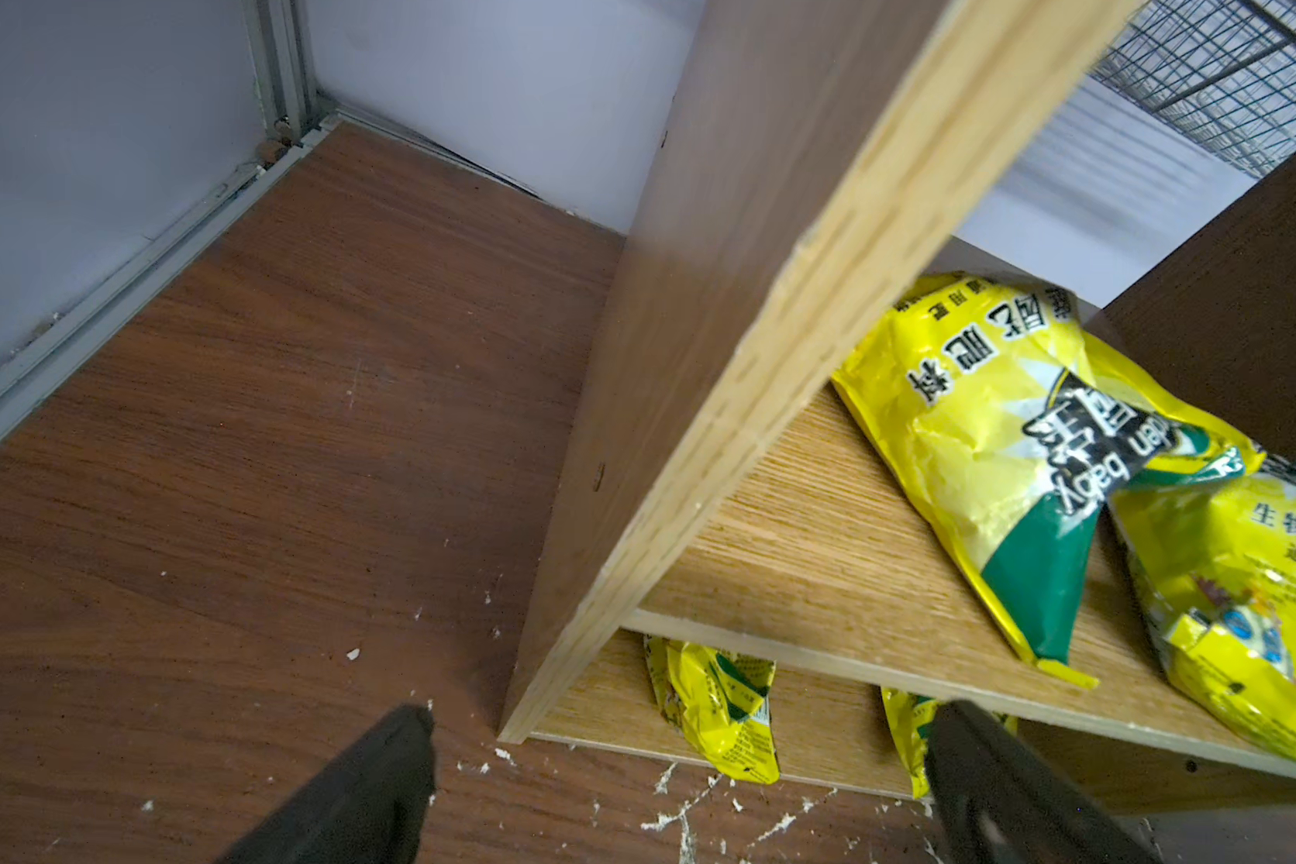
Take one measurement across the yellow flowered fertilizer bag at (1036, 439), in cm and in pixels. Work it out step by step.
Actual span ~ 8.4 cm
Edge pixels: (946, 550), (1110, 349)
Apparent span = sqrt((1110 - 946)**2 + (550 - 349)**2) = 259 px
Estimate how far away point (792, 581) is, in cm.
13.4
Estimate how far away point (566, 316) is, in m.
0.401
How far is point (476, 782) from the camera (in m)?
0.224
